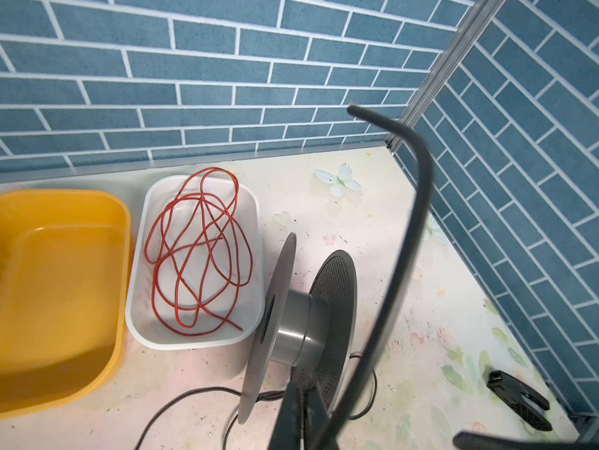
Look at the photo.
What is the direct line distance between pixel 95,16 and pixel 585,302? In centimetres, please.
87.6 centimetres

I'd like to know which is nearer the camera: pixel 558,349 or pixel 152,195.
pixel 152,195

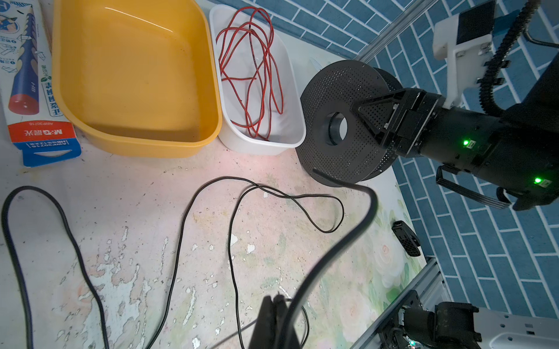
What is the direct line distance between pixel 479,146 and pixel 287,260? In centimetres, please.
28.6 centimetres

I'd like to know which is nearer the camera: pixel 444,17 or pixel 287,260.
pixel 287,260

